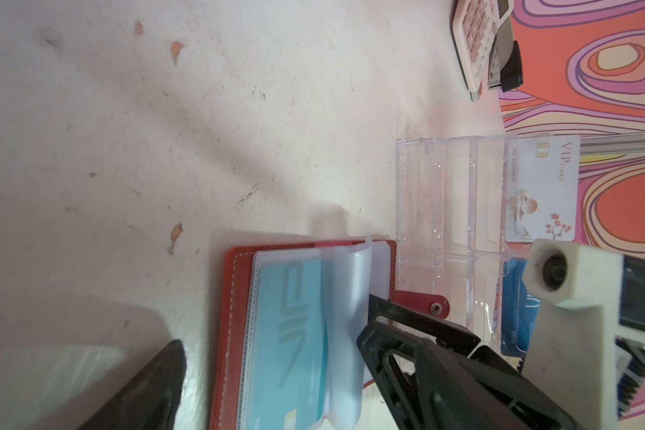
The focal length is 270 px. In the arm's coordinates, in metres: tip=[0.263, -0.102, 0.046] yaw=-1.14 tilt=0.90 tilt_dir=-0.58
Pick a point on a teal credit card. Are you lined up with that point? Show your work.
Teal credit card: at (289, 329)
Going straight down, the gripper lands at: (240, 325)
Error right in the picture ≈ 0.029 m
Error up in the picture ≈ -0.012 m
Picture right, in the arm's axes = (cos(yaw), sin(yaw)) = (cos(-1.14), sin(-1.14)) = (0.418, -0.909)
Picture up, in the arm's axes = (-sin(yaw), cos(yaw)) = (0.909, 0.418)
Move = error right * picture right + error up * picture up = 0.029 * (0.418, -0.909) + (-0.012) * (0.909, 0.418) = (0.001, -0.031) m
Goal = tip + move = (0.263, -0.102) + (0.001, -0.031) = (0.264, -0.133) m
Distance to move = sqrt(0.001^2 + (-0.031)^2) = 0.031 m
Lined up (within 0.02 m)? 0.031 >= 0.02, so no
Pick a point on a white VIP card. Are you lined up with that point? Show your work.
White VIP card: at (539, 189)
Going straight down, the gripper lands at: (240, 325)
Error right in the picture ≈ 0.258 m
Error up in the picture ≈ 0.056 m
Picture right, in the arm's axes = (cos(yaw), sin(yaw)) = (cos(-1.14), sin(-1.14)) = (0.418, -0.909)
Picture up, in the arm's axes = (-sin(yaw), cos(yaw)) = (0.909, 0.418)
Move = error right * picture right + error up * picture up = 0.258 * (0.418, -0.909) + 0.056 * (0.909, 0.418) = (0.159, -0.211) m
Goal = tip + move = (0.263, -0.102) + (0.159, -0.211) = (0.422, -0.313) m
Distance to move = sqrt(0.159^2 + (-0.211)^2) = 0.264 m
Lined up (within 0.02 m)? 0.264 >= 0.02, so no
